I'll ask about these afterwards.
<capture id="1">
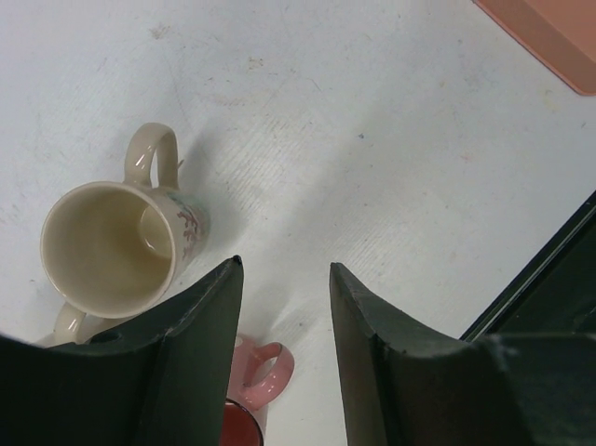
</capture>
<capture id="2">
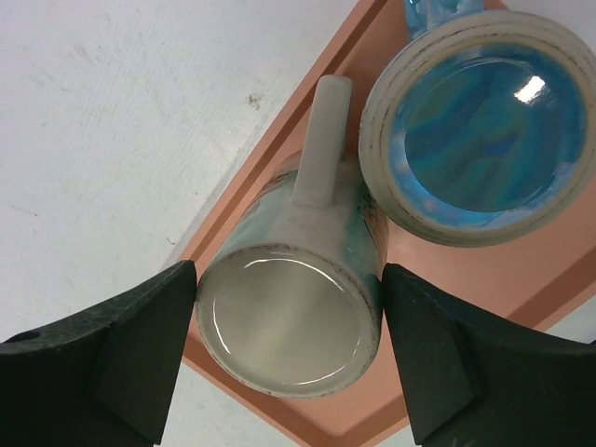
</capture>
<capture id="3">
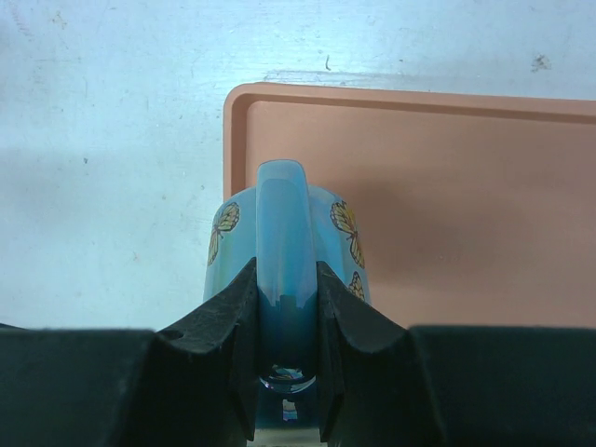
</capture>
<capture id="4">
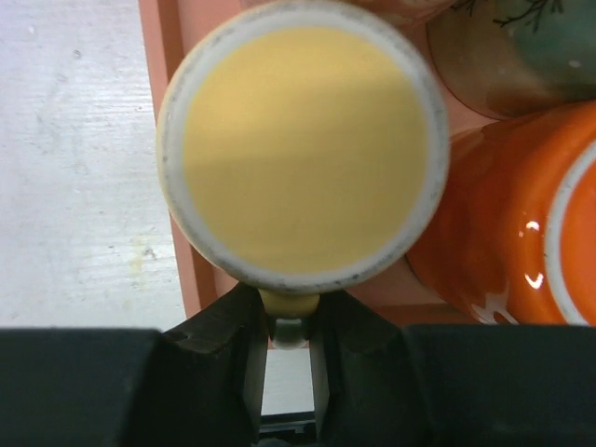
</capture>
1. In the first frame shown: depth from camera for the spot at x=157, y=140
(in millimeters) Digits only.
257
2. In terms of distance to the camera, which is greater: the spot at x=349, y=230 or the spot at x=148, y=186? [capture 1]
spot at x=349, y=230
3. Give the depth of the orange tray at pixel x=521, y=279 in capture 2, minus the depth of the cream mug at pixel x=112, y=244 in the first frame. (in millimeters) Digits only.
-51
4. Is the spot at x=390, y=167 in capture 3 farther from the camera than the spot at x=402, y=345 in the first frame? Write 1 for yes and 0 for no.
1
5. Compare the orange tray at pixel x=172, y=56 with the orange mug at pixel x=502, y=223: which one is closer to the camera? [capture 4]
orange mug
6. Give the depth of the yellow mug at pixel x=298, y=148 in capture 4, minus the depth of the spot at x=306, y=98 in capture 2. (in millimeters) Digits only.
-147
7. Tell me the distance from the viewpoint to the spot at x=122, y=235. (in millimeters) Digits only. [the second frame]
332
